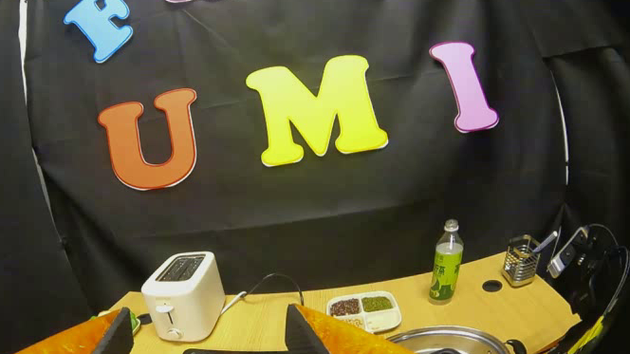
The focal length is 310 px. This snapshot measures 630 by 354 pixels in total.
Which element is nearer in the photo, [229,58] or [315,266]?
[229,58]

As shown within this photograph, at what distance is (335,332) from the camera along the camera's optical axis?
12.0 cm

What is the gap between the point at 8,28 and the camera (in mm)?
503

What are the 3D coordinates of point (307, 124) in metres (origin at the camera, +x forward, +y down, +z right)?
(0.770, -0.150, -0.014)

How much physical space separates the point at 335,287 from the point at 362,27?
829 mm

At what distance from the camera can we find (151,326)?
54.0 centimetres

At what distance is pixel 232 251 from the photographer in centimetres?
79.1

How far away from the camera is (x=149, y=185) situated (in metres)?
0.74

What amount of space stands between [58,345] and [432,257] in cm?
95.2

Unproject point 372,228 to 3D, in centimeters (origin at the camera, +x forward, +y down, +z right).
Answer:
(83.0, 15.6, 16.6)

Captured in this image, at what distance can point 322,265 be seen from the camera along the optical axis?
826 mm

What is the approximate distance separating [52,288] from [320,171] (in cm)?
91.9

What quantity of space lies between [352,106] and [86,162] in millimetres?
781

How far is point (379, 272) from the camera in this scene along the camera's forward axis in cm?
85.4

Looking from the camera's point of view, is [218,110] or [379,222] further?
[379,222]

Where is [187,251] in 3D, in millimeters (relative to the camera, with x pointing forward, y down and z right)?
(777, 245, -351)

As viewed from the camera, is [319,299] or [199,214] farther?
[199,214]

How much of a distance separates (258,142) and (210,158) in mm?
135

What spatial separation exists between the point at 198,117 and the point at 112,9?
1.682ft

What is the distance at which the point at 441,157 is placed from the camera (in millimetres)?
823

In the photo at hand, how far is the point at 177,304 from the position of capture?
1.551 feet
